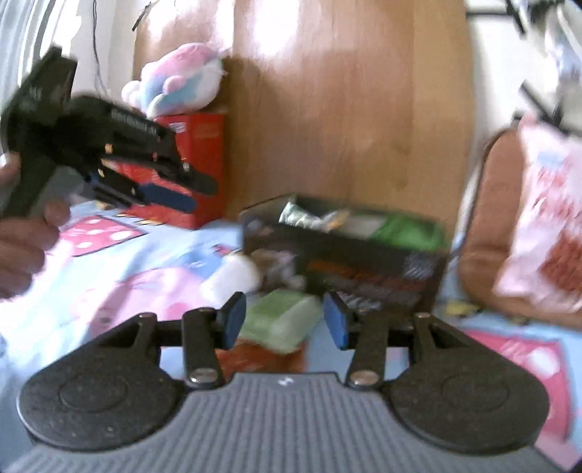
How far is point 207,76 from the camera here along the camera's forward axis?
38.0 cm

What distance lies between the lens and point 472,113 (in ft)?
0.928

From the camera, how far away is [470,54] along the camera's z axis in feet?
0.826

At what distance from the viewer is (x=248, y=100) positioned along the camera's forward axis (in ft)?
1.409

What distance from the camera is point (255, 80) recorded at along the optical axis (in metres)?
0.410

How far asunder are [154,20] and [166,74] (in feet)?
1.069

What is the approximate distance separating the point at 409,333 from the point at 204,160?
1.410 feet

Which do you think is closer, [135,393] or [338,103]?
[135,393]

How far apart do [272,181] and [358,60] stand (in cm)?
24.7

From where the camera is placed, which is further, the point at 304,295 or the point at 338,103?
the point at 338,103

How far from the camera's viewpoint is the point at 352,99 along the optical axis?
13.90 inches

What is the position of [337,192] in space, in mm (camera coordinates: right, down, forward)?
(82, -69, 425)

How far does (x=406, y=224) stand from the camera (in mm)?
302

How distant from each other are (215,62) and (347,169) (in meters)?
0.289

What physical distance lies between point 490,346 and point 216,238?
0.388 metres

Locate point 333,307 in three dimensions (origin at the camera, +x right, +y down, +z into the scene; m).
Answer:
(0.021, 0.031, 0.115)

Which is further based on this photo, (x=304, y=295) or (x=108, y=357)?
(x=304, y=295)

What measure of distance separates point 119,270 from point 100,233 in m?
0.170

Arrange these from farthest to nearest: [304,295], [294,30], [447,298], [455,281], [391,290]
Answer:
[294,30] → [455,281] → [447,298] → [304,295] → [391,290]

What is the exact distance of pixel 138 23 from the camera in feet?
1.551

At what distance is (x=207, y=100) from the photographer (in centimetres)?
40.9

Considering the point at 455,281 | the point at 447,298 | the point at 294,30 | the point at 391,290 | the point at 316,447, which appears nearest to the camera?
the point at 316,447

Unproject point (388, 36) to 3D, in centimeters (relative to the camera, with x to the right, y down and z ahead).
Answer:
(14.5, -28.1, 28.8)
